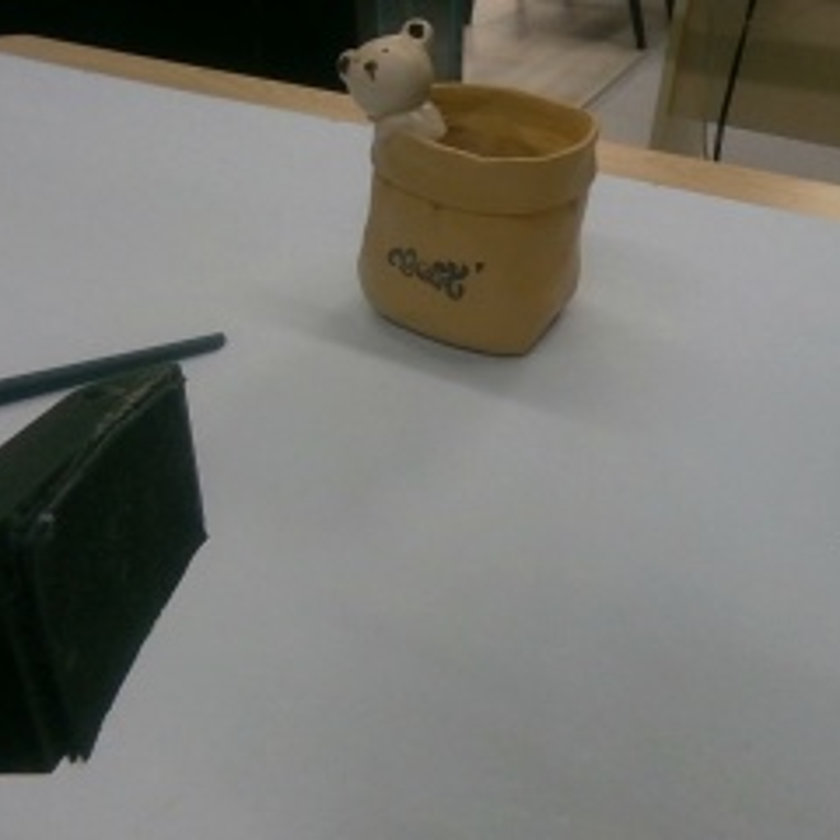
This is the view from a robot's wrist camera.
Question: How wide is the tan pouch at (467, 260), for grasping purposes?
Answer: about 7.4 cm

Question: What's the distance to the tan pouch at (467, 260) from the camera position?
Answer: about 26.0 cm

